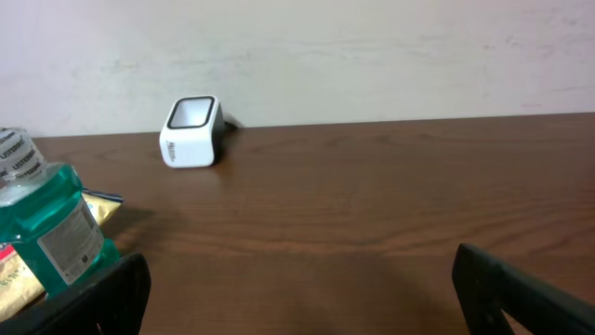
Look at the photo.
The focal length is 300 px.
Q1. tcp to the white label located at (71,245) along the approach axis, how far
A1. 135 mm

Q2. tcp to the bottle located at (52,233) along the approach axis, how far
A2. 127 mm

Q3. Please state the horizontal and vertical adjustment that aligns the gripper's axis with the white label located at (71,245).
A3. left 196 mm, down 100 mm

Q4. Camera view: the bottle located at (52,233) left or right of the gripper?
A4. left

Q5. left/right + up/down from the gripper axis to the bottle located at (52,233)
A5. left 199 mm, down 80 mm

